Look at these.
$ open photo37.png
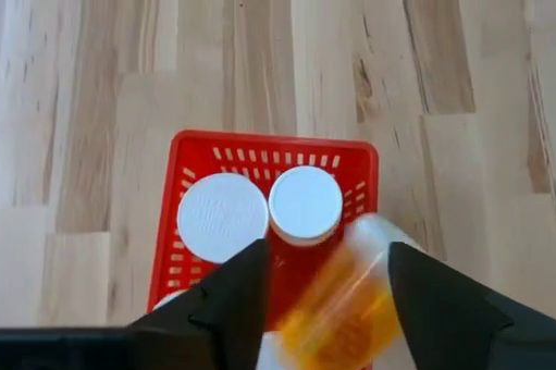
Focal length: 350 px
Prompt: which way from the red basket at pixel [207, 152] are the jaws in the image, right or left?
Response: Right

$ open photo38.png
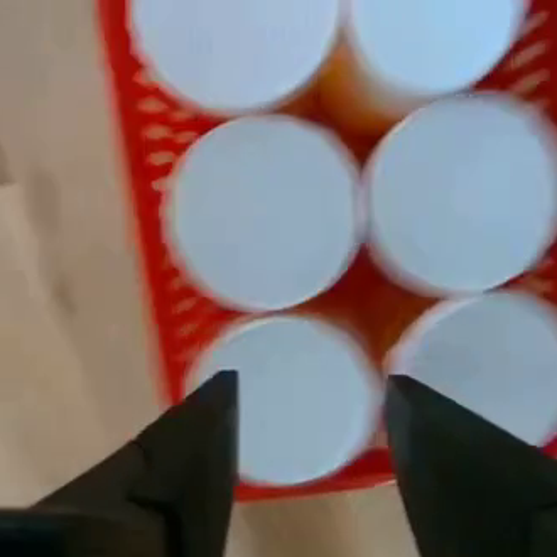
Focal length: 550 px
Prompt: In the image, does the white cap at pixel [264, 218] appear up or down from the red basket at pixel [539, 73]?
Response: Down

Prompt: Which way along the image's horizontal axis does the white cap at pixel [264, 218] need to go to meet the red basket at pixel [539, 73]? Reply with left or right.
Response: Right

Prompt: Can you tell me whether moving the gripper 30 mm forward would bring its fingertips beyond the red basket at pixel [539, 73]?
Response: No

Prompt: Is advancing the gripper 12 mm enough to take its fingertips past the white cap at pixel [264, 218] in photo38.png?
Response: No

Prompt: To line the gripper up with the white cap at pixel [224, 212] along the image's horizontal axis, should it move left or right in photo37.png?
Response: Left

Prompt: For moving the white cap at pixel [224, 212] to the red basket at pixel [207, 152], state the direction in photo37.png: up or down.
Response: Up

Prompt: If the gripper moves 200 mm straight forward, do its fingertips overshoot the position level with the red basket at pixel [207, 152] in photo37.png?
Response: Yes

